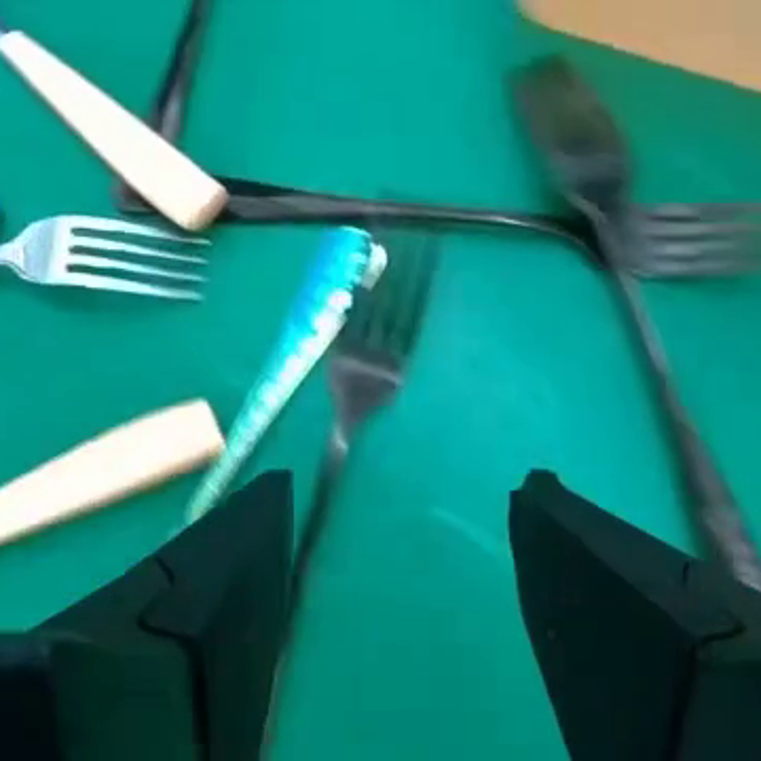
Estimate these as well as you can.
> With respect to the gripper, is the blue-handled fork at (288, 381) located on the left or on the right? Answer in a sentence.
To reach the blue-handled fork at (288, 381), the hand has to go left.
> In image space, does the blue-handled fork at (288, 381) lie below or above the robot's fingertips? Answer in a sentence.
The blue-handled fork at (288, 381) appears above the robot's fingertips in the photo.
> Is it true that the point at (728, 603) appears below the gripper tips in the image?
Yes.
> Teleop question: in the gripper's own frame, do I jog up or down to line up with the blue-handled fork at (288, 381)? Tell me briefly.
Move down.
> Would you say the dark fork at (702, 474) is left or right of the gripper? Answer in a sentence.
In the photo, the dark fork at (702, 474) is found to the right of the gripper.
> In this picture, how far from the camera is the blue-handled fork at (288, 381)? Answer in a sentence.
From the lens, the blue-handled fork at (288, 381) is about 23.4cm away.
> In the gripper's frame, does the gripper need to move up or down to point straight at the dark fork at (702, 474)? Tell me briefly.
Go down.
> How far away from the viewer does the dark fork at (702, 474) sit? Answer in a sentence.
Looking through the camera, the dark fork at (702, 474) is about 21.5cm away.
